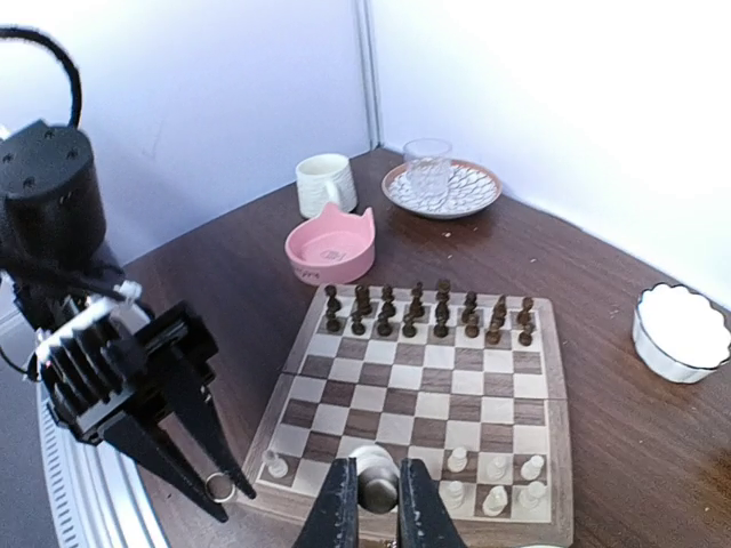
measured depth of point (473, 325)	40 centimetres
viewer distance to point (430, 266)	54 centimetres
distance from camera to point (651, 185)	47 centimetres
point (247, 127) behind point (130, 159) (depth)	13 centimetres
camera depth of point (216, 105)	66 centimetres
